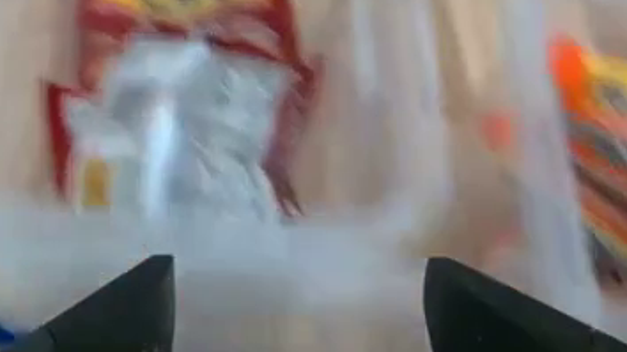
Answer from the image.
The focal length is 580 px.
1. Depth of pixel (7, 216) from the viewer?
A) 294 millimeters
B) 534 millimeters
A
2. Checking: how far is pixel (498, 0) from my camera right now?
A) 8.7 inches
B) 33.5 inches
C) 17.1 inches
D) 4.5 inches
C
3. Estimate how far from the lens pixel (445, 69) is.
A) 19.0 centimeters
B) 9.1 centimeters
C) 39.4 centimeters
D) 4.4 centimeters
C
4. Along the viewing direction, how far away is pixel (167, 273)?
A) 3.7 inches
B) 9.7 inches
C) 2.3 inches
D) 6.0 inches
A
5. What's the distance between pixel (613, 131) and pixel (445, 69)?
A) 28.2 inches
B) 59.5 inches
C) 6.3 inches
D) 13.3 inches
C
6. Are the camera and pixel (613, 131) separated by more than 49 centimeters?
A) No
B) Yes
A
